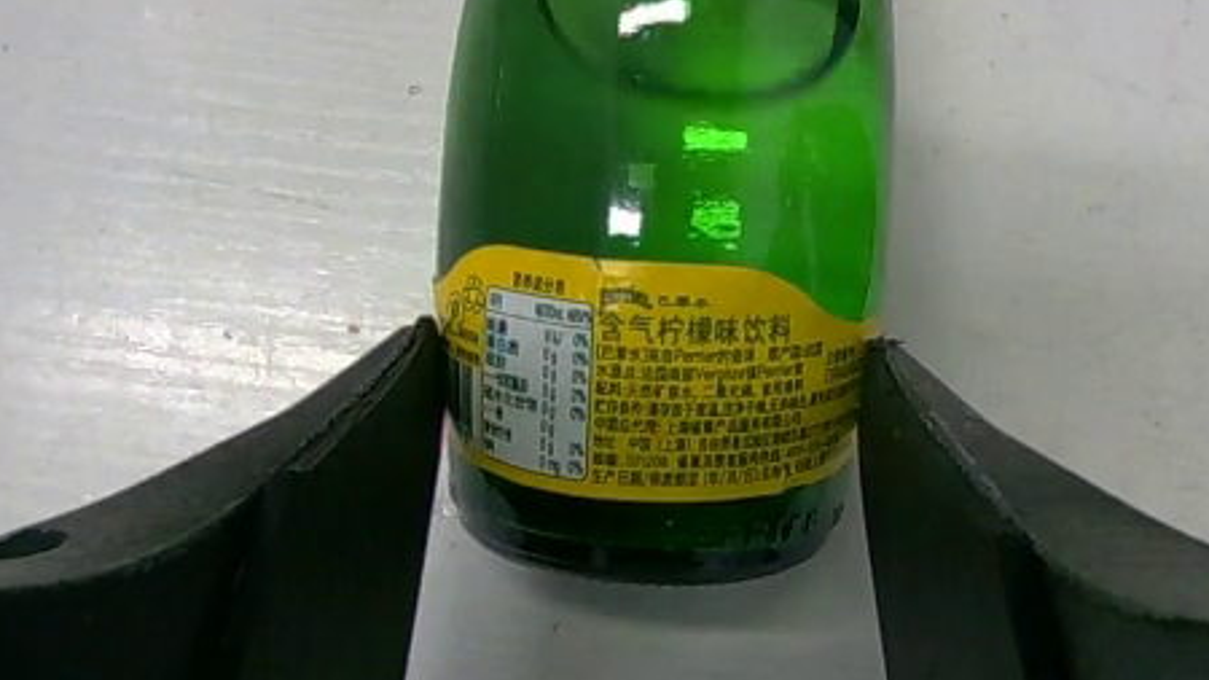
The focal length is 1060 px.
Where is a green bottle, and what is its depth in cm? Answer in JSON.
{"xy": [664, 167], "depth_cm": 13.0}
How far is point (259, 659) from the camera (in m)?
0.08
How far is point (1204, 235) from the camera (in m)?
0.22
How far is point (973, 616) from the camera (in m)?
0.08
